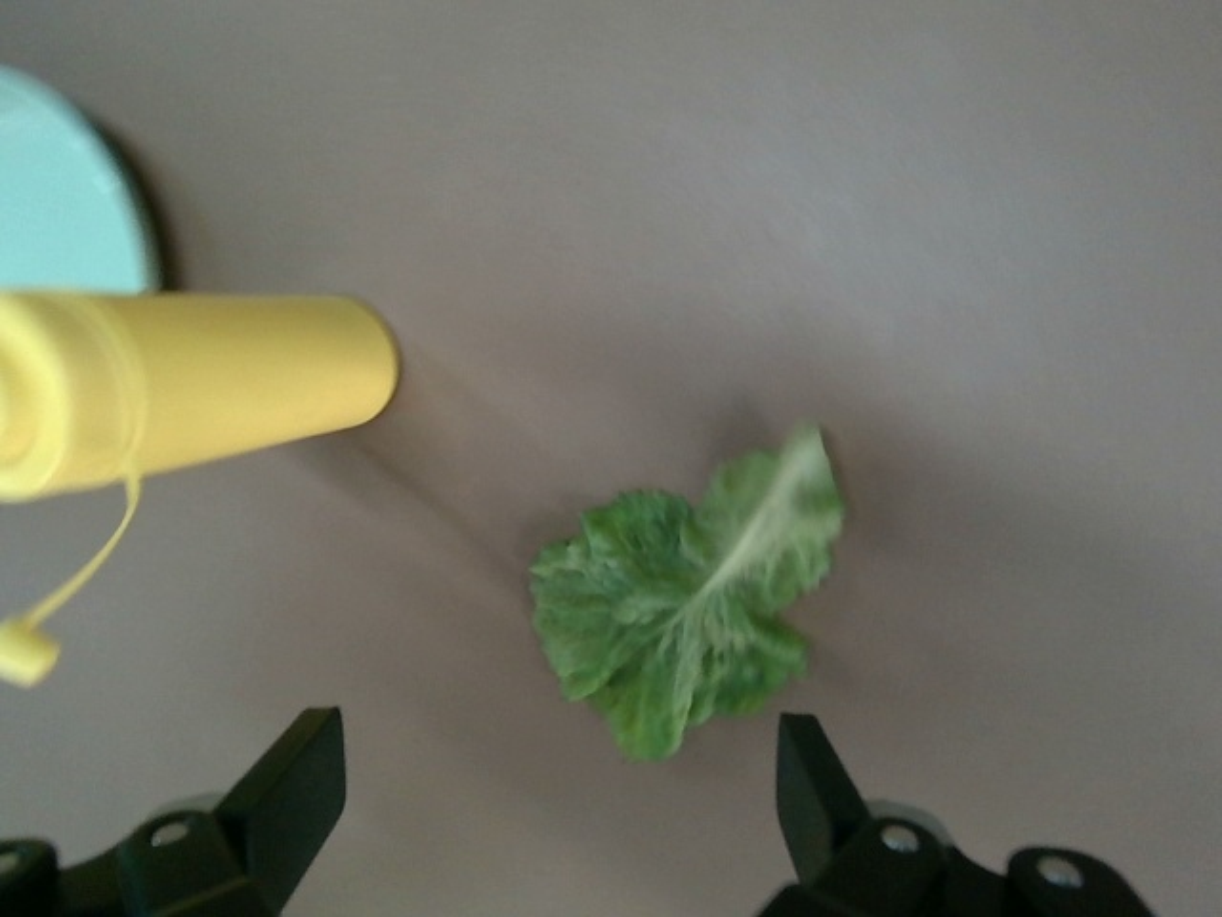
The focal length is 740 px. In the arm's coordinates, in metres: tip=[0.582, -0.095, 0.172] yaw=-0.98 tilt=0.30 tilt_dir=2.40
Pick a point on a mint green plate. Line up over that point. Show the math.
Mint green plate: at (73, 224)
Spot straight below the gripper: (696, 531)
Gap right in the image ≈ -0.335 m
Gap up in the image ≈ 0.143 m
Image right, in the arm's axes = (cos(yaw), sin(yaw)) = (cos(-0.98), sin(-0.98)) = (0.557, -0.830)
Image up, in the arm's axes = (-sin(yaw), cos(yaw)) = (0.830, 0.557)
Move = gap right × image right + gap up × image up = -0.335 × (0.557, -0.830) + 0.143 × (0.830, 0.557) = (-0.068, 0.358) m
Target = tip + move = (0.582, -0.095) + (-0.068, 0.358) = (0.514, 0.263) m
Distance to move = √((-0.068)² + 0.358²) = 0.364 m
Already lined up (within 0.02 m)? 0.364 ≥ 0.02, so no
